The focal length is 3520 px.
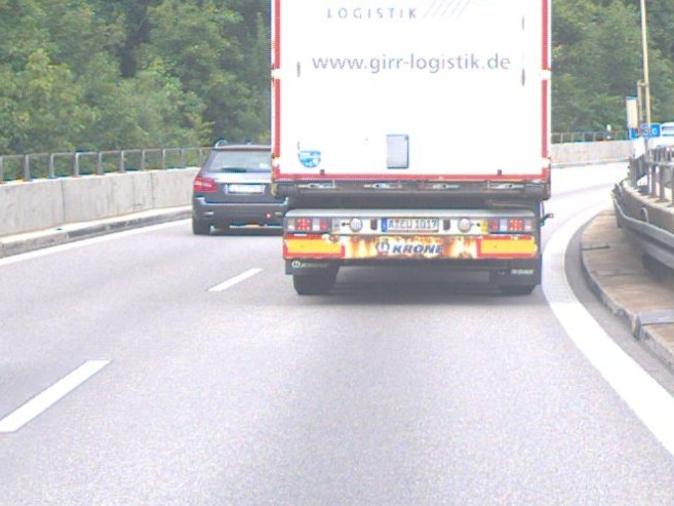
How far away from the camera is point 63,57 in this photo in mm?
64130

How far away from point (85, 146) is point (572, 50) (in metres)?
34.4

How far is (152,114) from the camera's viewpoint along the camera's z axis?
79472 mm

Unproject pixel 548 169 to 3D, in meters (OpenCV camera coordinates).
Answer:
(1.87, -0.73, 31.11)

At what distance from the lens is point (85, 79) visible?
64.2 m

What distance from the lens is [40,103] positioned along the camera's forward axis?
6242cm

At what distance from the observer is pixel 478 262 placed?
1304 inches

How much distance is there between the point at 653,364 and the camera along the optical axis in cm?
2331

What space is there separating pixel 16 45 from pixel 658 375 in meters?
44.5

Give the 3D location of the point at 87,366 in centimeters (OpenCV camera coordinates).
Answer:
(-164, 75, 2323)

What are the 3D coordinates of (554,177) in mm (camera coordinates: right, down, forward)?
(1938, -667, 31246)

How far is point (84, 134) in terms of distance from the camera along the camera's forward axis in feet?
212

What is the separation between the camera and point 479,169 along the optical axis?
31.1 meters

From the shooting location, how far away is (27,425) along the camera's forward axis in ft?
60.2
